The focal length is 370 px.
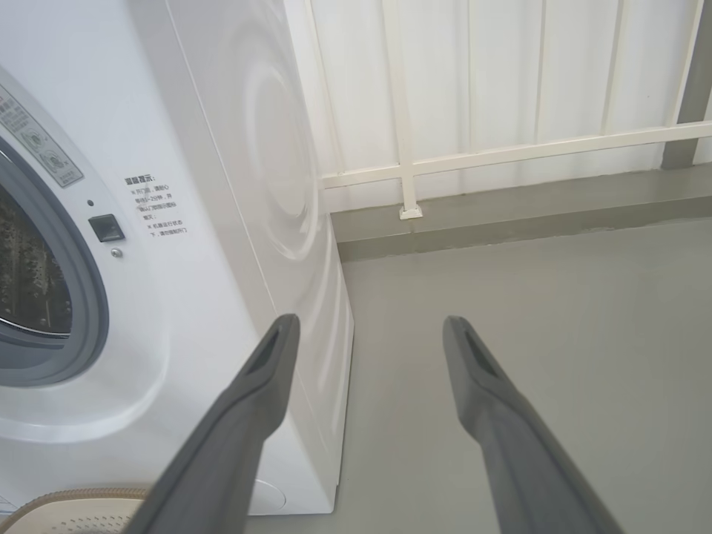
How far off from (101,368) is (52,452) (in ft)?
0.531

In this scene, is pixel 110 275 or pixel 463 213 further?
pixel 463 213

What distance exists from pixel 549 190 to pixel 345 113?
0.611 m

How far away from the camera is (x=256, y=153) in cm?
34.7

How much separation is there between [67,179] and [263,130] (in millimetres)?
174

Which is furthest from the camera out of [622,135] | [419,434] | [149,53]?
[622,135]

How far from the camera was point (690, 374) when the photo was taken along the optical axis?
0.548m

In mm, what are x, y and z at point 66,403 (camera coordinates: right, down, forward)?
(-326, 155, 404)

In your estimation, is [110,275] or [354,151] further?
[354,151]

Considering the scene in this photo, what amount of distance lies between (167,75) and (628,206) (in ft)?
3.422

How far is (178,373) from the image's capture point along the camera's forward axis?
0.341m

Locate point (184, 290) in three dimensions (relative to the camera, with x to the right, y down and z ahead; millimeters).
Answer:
(-136, 19, 290)

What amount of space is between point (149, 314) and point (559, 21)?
0.992 metres

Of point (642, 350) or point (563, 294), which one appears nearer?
point (642, 350)

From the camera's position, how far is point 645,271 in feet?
2.504

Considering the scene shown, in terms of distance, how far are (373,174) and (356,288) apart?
0.305 meters

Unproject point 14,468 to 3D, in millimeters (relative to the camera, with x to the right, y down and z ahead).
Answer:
(-443, 262, 454)

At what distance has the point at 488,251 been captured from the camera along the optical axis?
0.929 meters

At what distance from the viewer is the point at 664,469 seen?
453 millimetres

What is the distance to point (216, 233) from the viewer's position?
265mm

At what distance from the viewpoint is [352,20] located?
0.799 metres

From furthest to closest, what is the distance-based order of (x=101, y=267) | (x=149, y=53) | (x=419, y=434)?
1. (x=419, y=434)
2. (x=101, y=267)
3. (x=149, y=53)

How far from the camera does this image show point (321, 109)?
35.45 inches
